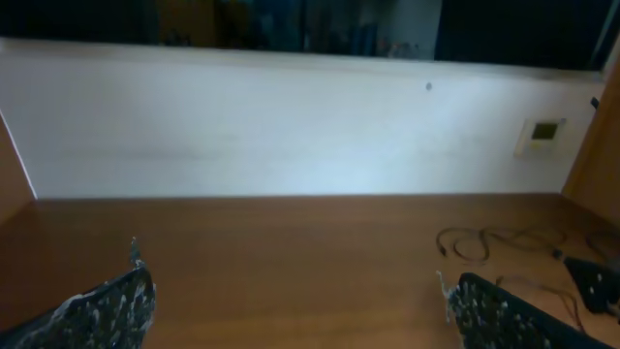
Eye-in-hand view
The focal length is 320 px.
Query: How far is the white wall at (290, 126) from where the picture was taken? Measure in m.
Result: 0.840 m.
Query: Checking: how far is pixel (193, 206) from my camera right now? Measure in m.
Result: 0.837 m.
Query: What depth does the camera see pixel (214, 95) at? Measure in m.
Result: 0.776 m.
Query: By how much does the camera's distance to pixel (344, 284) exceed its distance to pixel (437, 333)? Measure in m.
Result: 0.086 m.
